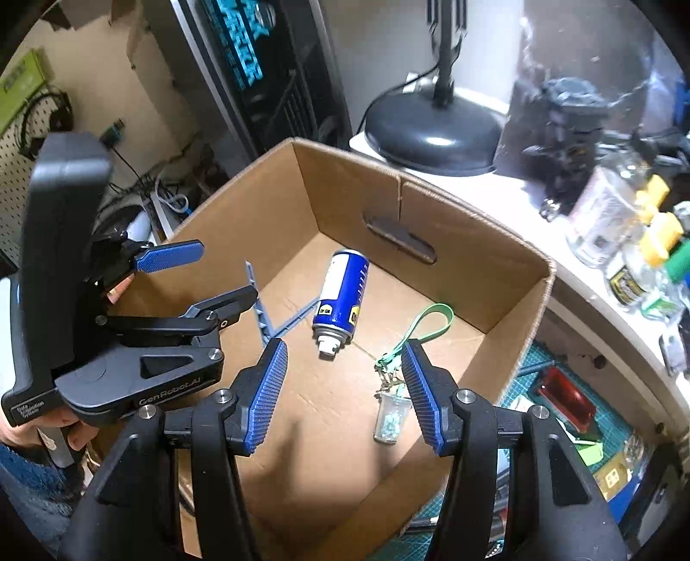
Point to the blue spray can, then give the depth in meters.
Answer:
(341, 298), 0.267 meters

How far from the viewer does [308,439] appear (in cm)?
24.0

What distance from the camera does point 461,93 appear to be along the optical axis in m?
0.235

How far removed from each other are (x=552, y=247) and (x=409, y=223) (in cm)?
12.6

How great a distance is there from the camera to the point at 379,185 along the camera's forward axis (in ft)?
0.717

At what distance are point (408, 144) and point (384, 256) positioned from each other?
0.430 ft

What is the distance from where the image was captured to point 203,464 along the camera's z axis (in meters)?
0.048

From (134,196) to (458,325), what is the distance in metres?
0.817

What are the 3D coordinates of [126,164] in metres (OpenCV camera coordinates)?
(-0.640, -0.337, 0.537)

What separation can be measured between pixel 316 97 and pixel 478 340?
35.7 centimetres

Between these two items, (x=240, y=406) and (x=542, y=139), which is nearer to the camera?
(x=240, y=406)

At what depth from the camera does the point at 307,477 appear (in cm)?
21.9

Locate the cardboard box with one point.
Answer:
(518, 302)

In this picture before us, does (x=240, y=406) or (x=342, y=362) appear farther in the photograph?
(x=342, y=362)

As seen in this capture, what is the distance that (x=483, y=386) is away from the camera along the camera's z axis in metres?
0.148

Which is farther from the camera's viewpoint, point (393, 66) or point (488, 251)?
point (393, 66)

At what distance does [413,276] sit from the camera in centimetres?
28.7

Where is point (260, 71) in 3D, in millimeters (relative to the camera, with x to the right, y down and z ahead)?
(-91, -229, 220)

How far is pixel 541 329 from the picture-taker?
256mm
